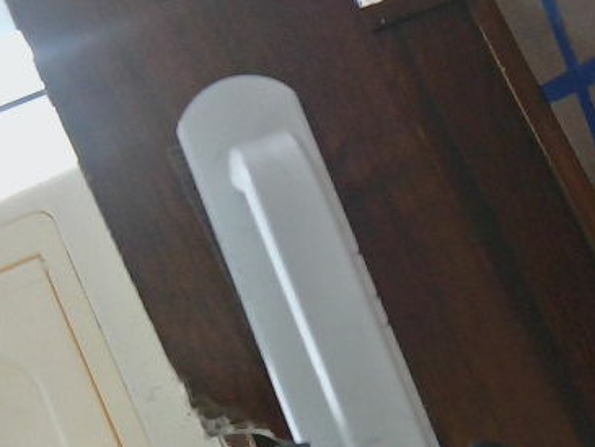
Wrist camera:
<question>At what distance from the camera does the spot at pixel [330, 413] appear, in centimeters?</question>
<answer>14.7cm</answer>
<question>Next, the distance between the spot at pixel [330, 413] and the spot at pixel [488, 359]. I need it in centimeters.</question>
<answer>6.0cm</answer>
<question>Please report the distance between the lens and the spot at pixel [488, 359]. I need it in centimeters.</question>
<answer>18.9cm</answer>
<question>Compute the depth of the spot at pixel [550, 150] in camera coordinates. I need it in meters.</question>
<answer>0.356m</answer>
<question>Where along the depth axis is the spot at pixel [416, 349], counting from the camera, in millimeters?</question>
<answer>181mm</answer>
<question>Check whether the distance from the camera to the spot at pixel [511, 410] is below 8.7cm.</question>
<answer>no</answer>
